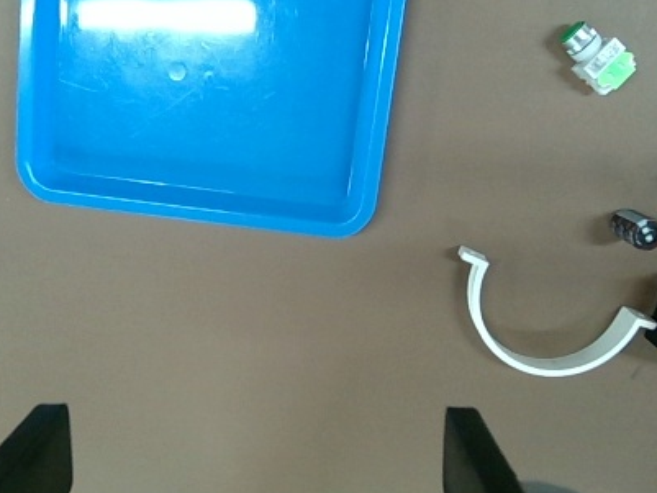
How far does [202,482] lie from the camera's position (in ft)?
2.248

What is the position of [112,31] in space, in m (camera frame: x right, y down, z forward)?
(-0.198, -0.196, 0.560)

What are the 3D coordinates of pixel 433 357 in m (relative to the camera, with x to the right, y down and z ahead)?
(0.104, 0.111, 0.651)

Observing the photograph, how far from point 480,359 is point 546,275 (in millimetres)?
105

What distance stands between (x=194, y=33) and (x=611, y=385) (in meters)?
0.536

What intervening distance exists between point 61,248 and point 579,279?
50.8 centimetres

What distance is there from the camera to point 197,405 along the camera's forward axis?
0.661m

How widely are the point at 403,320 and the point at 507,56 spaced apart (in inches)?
10.58

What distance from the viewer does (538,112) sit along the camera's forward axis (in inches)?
23.14

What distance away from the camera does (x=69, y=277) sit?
62.3cm

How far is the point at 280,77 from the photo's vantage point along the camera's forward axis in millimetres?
574

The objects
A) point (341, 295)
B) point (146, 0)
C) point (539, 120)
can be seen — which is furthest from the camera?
point (341, 295)

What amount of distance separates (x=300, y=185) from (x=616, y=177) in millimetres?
298

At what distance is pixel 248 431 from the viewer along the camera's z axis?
669 millimetres

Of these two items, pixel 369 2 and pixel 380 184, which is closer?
pixel 369 2

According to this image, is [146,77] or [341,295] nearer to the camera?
[146,77]

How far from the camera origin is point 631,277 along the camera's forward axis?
2.074 ft

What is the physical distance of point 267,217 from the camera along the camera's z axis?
1.912 feet

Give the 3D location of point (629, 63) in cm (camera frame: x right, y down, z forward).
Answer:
(25.8, -15.8, 54.6)

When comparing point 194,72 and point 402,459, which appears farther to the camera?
point 402,459

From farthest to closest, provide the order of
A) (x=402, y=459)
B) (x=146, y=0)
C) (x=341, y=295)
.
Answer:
(x=402, y=459) → (x=341, y=295) → (x=146, y=0)

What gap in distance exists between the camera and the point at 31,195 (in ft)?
1.969

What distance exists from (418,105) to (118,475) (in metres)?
0.494
